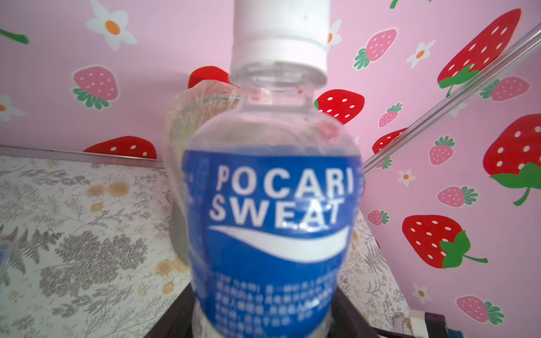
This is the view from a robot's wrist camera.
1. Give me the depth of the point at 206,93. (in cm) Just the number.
29.9
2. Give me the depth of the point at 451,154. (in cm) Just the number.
63.5
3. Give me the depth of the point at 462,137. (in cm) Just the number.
61.4
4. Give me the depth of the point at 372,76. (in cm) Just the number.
49.9
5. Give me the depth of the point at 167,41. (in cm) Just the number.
33.5
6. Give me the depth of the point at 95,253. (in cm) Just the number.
36.6
